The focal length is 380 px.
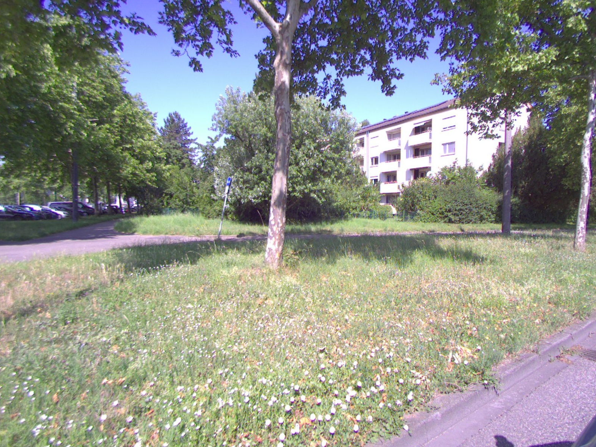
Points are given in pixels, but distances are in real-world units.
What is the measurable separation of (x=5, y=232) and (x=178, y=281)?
17.1m

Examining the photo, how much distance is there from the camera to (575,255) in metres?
10.7

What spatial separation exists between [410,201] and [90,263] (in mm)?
24805

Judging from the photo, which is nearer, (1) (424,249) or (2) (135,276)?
(2) (135,276)

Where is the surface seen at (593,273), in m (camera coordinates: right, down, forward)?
(6.25, 1.02, 7.63)

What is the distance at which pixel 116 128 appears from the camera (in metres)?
33.9

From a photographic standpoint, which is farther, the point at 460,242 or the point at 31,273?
the point at 460,242

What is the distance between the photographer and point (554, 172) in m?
32.8

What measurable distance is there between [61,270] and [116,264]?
1.32 meters

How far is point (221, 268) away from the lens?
25.7 ft

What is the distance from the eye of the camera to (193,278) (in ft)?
23.2

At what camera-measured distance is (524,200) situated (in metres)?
33.8

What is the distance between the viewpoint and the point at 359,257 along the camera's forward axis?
10386 mm

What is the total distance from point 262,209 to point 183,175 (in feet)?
41.0

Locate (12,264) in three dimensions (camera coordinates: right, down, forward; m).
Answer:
(-6.86, 0.94, 9.41)

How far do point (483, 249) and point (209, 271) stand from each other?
27.4ft

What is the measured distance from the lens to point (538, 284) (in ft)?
20.3

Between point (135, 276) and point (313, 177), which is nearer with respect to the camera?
point (135, 276)

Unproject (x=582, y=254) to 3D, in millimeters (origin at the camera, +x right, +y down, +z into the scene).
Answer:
(7756, 819, 9856)

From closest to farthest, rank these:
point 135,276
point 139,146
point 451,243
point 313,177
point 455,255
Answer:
point 135,276 < point 455,255 < point 451,243 < point 313,177 < point 139,146

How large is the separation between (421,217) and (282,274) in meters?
25.0

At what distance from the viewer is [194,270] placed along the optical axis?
7.41m

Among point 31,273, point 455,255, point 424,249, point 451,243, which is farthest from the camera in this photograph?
point 451,243
